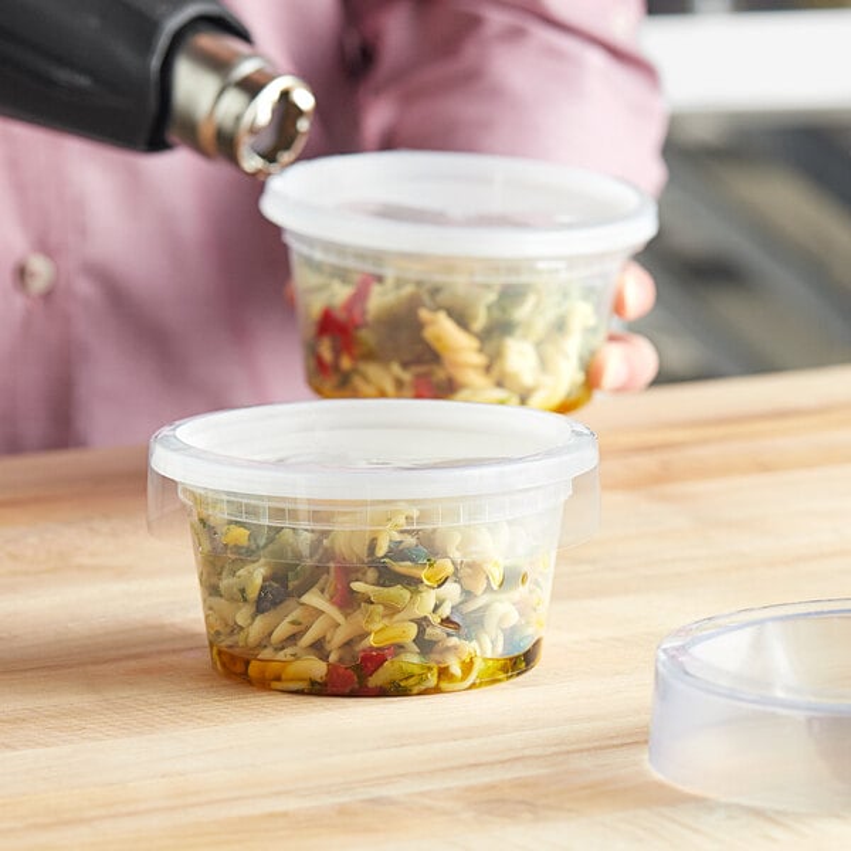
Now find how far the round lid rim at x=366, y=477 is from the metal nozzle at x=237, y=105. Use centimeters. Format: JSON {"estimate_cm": 18.5}
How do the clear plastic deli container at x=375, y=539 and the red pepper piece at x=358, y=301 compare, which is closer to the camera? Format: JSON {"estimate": "clear plastic deli container"}
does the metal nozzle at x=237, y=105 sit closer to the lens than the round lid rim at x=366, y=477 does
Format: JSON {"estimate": false}
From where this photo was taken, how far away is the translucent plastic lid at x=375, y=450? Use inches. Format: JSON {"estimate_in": 30.0}
